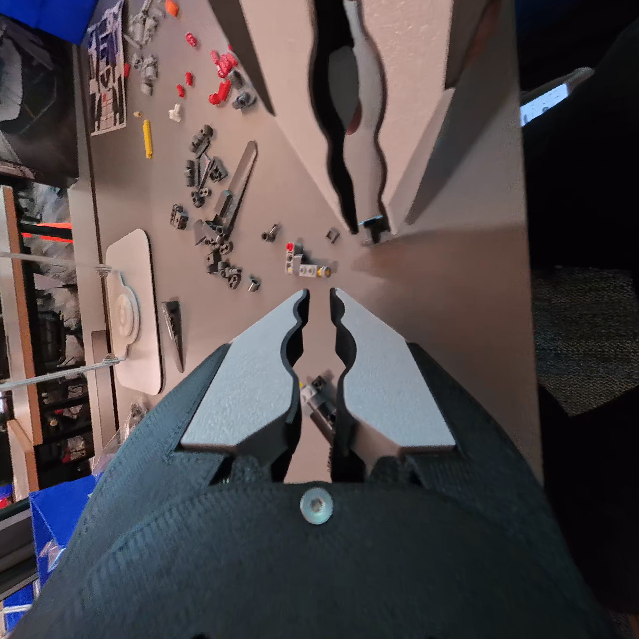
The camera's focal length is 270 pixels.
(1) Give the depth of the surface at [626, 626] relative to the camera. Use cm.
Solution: roughly 53cm
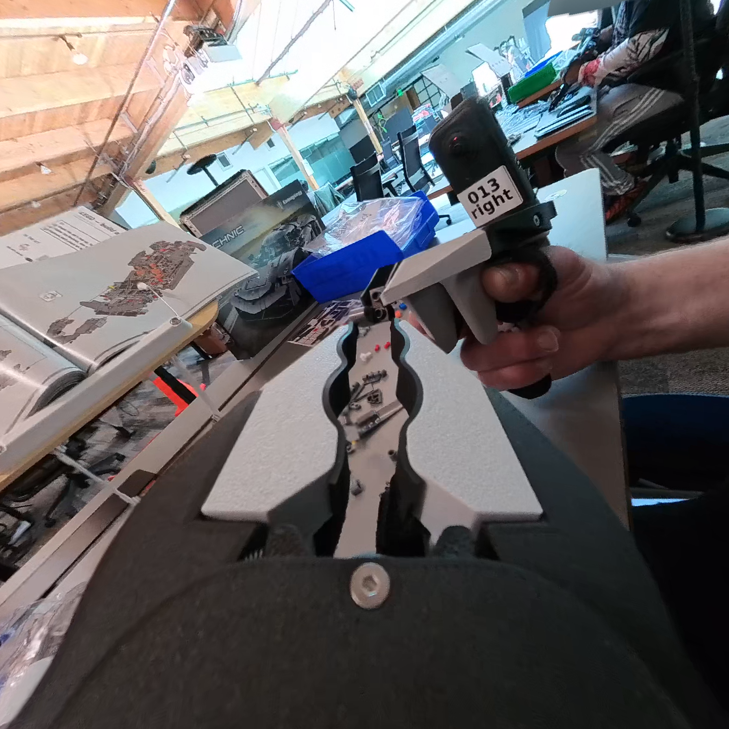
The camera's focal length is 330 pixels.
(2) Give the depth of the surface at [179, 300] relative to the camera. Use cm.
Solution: roughly 44cm
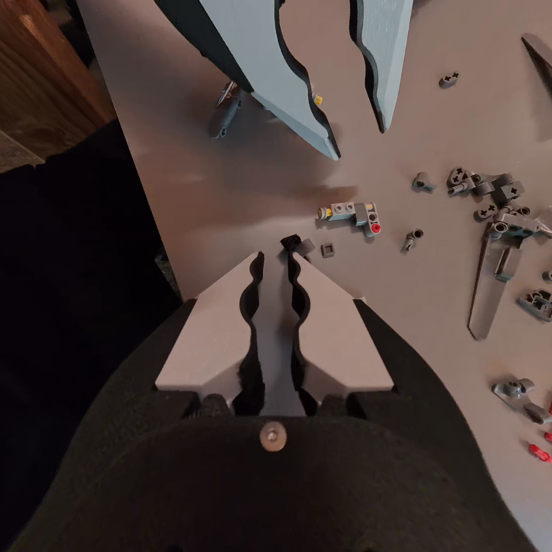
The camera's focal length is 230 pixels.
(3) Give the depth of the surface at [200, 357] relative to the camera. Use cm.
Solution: roughly 7cm
